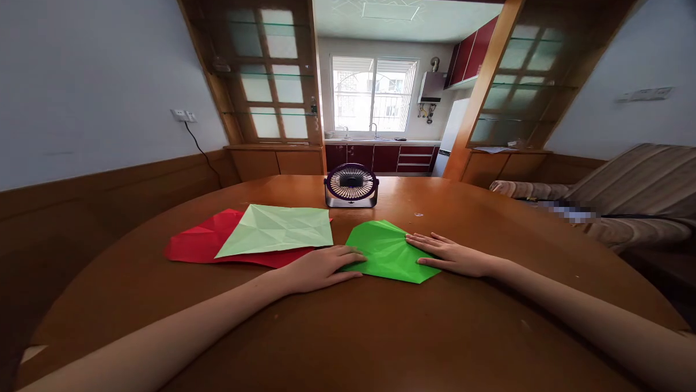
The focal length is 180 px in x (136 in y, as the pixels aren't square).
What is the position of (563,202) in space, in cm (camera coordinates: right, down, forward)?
(161.6, 6.9, 127.2)

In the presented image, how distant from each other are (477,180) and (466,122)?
764 mm

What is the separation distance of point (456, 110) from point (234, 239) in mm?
3132

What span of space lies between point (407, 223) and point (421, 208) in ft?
0.43

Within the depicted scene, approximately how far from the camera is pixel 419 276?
0.30 meters

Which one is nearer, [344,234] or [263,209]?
[344,234]

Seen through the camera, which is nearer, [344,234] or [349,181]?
[344,234]

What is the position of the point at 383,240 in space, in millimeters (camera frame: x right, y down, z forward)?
(82, 133, 405)

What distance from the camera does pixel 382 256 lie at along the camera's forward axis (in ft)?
1.16

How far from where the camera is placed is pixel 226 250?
14.35 inches

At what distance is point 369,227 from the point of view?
44.7 cm

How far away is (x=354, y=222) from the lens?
19.00 inches

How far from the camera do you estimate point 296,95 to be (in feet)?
5.68

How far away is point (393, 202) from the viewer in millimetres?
623

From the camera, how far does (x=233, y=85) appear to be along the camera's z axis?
168.5 cm

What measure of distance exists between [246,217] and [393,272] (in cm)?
37.3

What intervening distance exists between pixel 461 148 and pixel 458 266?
2008 mm

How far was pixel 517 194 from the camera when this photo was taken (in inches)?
55.53

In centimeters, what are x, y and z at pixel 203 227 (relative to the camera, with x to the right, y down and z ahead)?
(-34.4, 10.2, 45.8)

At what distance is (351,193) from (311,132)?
1704 millimetres
